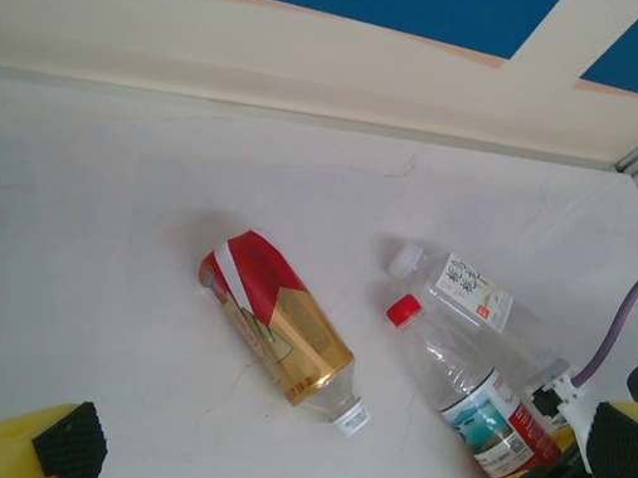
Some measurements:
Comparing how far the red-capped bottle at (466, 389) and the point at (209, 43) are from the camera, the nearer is the red-capped bottle at (466, 389).
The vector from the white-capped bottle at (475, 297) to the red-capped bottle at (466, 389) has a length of 9.7 centimeters.
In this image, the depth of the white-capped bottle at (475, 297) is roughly 48.5 centimeters.
